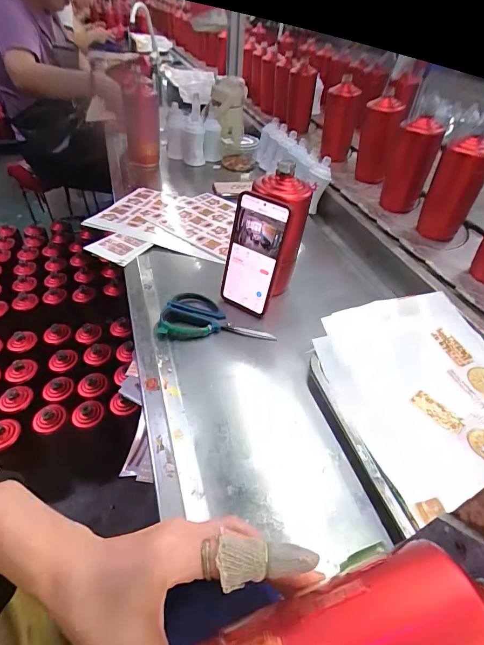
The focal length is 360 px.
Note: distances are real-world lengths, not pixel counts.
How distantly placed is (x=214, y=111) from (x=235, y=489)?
1.05 metres

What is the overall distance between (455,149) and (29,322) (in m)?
1.24

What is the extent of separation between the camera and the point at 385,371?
0.46 m

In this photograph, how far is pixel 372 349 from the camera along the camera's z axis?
47.8cm

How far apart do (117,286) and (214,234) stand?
0.64 m

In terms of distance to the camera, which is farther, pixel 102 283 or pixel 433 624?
pixel 102 283

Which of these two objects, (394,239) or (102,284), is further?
(102,284)

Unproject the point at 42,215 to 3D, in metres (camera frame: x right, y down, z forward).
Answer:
(-0.973, -0.522, 1.750)

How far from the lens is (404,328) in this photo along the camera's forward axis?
1.673ft

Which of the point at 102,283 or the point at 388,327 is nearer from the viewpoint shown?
the point at 388,327

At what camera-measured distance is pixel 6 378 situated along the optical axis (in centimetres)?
94.9

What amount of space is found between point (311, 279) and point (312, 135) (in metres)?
0.87

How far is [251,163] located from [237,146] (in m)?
0.06

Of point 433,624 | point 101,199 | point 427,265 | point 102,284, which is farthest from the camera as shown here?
point 101,199

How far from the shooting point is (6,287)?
1.20m

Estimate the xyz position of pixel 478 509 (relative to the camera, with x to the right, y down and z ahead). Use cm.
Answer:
(15.9, 12.5, 24.1)

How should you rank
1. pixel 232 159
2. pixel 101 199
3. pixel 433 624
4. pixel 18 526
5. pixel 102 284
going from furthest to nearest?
pixel 101 199, pixel 102 284, pixel 232 159, pixel 18 526, pixel 433 624

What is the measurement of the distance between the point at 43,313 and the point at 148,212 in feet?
2.17

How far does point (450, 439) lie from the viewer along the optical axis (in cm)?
41.2

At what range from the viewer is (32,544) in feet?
0.78

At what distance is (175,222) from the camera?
0.73 metres

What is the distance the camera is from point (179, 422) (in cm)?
40.1

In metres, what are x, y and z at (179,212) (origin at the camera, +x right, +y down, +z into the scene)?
(-0.136, -0.238, 0.776)
